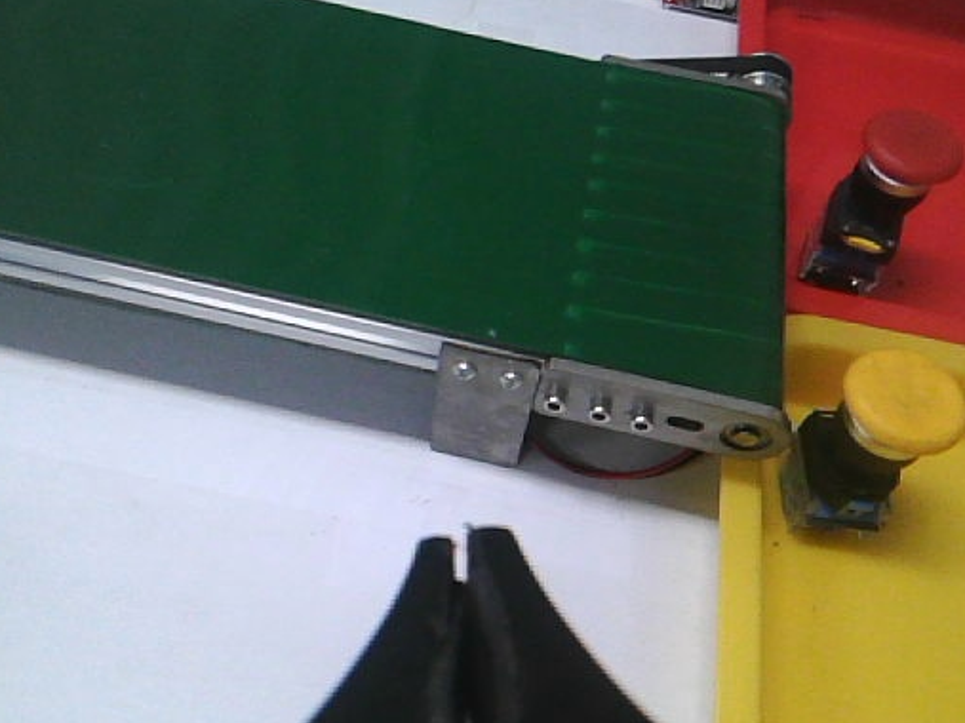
[INFO] closest between the red button and the red tray: red button
[INFO] the red button width (cm): 3.6
[INFO] the green conveyor belt z distance from camera (cm): 34.6
[INFO] range the red button at pixel (912, 145) to the red tray at pixel (878, 31) (cm): 19.4
